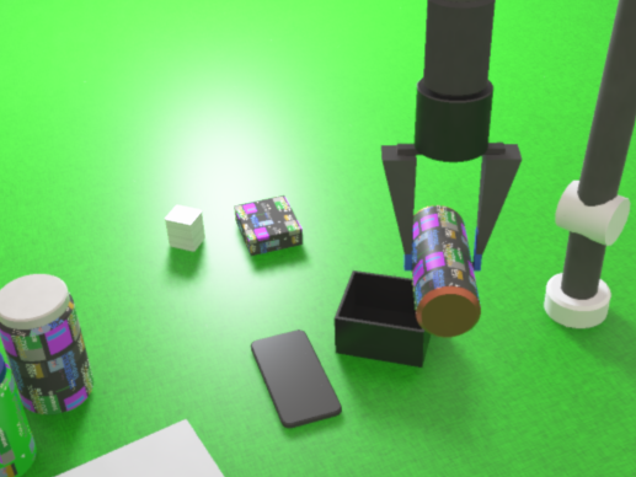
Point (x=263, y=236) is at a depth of 4.2 feet.
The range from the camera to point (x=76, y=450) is 3.3 feet.
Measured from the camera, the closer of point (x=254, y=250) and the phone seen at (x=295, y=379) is the phone seen at (x=295, y=379).
